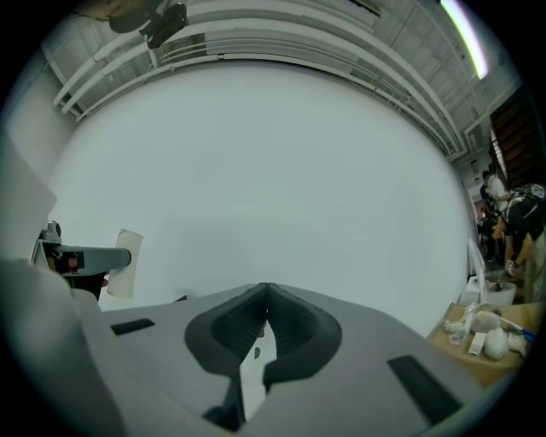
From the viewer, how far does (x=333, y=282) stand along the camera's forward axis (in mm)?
288

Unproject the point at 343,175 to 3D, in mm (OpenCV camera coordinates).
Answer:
(234, -144, 385)

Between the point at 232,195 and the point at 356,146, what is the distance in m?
0.53

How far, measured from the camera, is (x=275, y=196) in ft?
1.08

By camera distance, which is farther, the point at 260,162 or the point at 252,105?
the point at 252,105

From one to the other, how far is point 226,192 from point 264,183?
10.3cm

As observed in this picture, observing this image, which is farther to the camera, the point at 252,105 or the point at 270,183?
the point at 252,105

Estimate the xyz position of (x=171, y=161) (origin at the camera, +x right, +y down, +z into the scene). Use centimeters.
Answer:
(-31.6, -17.9, 32.4)

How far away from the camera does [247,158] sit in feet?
1.16

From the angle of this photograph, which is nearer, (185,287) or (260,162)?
(185,287)

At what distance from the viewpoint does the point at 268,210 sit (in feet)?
1.04

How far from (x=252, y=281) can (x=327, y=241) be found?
208 millimetres

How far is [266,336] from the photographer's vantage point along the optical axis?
231mm

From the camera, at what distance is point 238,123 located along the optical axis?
1.295 feet

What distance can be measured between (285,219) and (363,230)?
9.68 inches

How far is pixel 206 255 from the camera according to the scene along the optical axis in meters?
0.27

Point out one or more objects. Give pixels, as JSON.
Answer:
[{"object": "box", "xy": [478, 346]}]

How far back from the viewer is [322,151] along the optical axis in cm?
40.2
